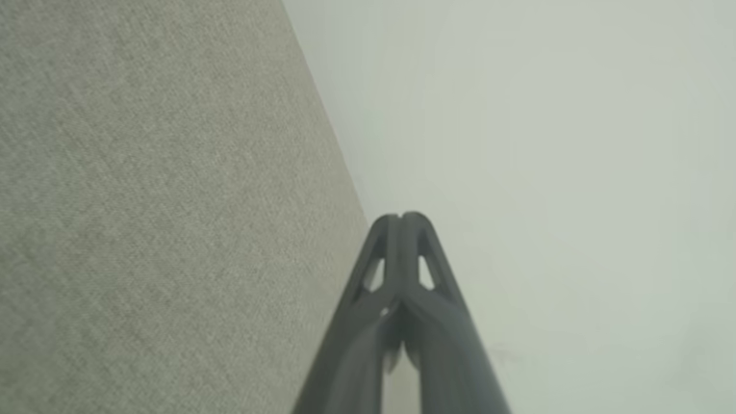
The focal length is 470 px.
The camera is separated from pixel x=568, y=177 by 66.3 cm.
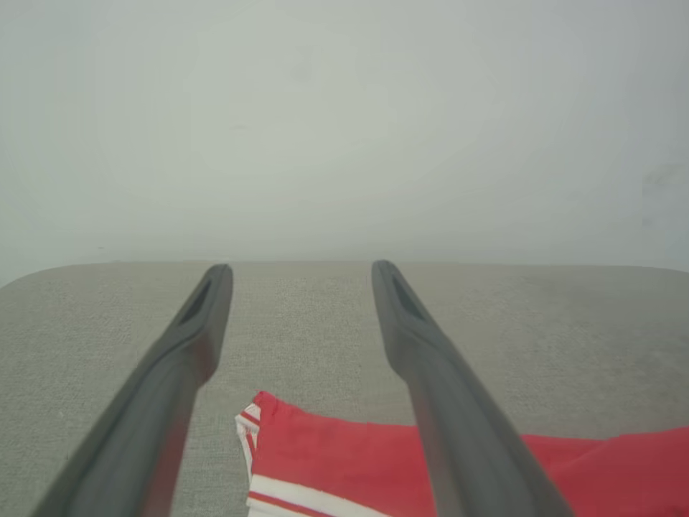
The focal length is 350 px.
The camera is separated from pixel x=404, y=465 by 25.4 cm.
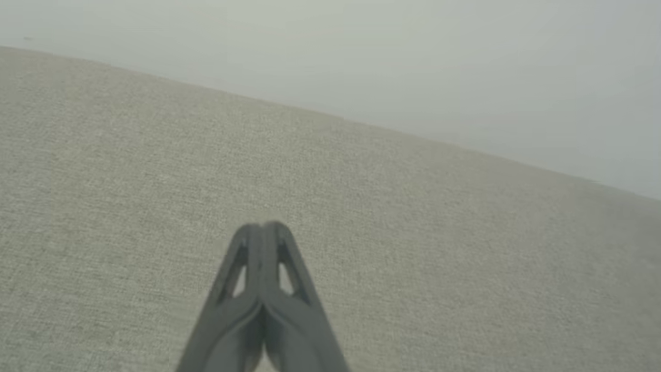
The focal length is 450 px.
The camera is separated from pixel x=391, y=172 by 40.4 cm.
